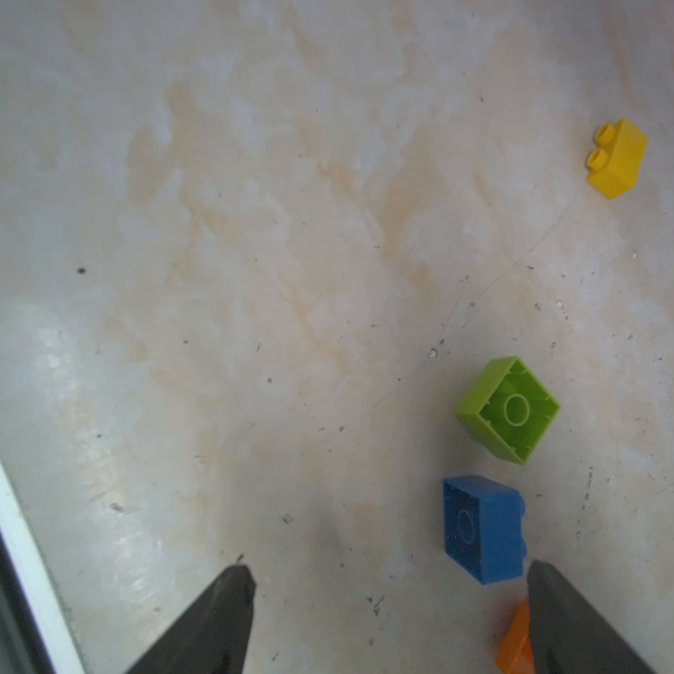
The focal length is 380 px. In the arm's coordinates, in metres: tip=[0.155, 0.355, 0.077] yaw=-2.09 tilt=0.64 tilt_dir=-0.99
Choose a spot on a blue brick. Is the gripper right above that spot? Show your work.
Blue brick: at (484, 506)
Going straight down, the gripper lands at: (344, 506)
Gap right in the image ≈ 0.047 m
Gap up in the image ≈ 0.004 m
Image right, in the arm's axes = (cos(yaw), sin(yaw)) = (cos(-2.09), sin(-2.09)) = (-0.496, -0.868)
Image up, in the arm's axes = (-sin(yaw), cos(yaw)) = (0.868, -0.496)
Move = gap right × image right + gap up × image up = 0.047 × (-0.496, -0.868) + 0.004 × (0.868, -0.496) = (-0.020, -0.043) m
Goal = tip + move = (0.155, 0.355) + (-0.020, -0.043) = (0.135, 0.312) m
Length of the move = √((-0.020)² + (-0.043)²) = 0.047 m
Lined up (within 0.02 m)? 0.047 ≥ 0.02, so no
